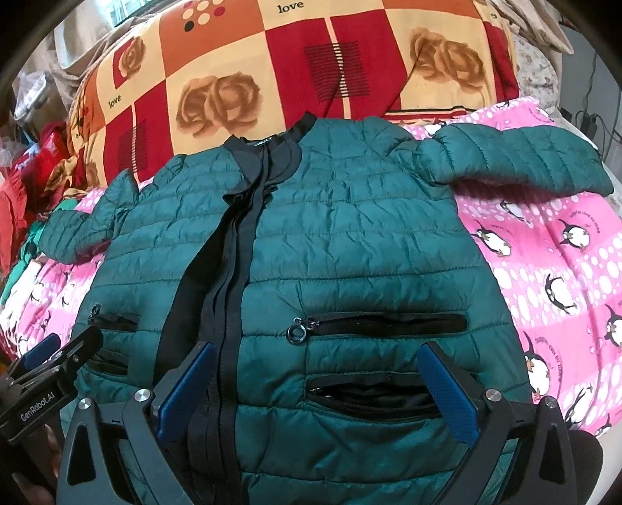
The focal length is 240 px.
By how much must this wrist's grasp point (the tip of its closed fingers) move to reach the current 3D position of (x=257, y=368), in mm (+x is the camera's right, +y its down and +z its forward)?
(-36, 23, 12)

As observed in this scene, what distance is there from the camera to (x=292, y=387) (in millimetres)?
134

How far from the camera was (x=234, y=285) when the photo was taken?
181mm

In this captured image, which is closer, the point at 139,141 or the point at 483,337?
the point at 483,337

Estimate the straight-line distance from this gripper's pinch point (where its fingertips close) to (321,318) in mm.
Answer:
29

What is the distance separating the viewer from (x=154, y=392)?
0.213 ft

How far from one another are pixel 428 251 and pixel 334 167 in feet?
0.568

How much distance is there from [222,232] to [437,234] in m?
0.195

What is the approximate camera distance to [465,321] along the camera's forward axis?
0.461 ft

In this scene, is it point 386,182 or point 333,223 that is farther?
point 386,182

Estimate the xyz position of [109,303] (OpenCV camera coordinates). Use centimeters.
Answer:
(-22.8, 3.2, 19.4)

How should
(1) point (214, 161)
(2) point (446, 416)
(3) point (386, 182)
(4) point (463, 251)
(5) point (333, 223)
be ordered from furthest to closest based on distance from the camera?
1. (1) point (214, 161)
2. (3) point (386, 182)
3. (5) point (333, 223)
4. (4) point (463, 251)
5. (2) point (446, 416)

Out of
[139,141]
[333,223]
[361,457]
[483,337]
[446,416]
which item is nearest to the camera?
[446,416]

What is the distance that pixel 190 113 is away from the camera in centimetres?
38.2

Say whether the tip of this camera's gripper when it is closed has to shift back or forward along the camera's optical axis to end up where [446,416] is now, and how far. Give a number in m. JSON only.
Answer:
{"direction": "back", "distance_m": 0.057}

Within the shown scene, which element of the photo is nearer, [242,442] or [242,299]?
[242,442]

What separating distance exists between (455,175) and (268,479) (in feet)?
0.999

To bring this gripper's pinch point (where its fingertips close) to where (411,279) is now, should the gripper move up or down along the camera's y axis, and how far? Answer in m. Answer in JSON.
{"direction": "up", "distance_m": 0.033}

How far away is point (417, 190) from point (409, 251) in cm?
9.2

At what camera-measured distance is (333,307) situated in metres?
0.160

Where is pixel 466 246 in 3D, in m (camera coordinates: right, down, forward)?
(0.130, -0.025, 0.174)

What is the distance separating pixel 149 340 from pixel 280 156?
0.283 metres

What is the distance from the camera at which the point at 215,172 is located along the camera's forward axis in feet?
1.025

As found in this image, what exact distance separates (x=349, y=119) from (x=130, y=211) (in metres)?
0.410

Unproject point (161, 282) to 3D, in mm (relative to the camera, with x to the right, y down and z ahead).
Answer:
(-144, 7, 195)

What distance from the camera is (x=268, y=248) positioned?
19.9 centimetres

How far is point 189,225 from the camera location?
9.54 inches
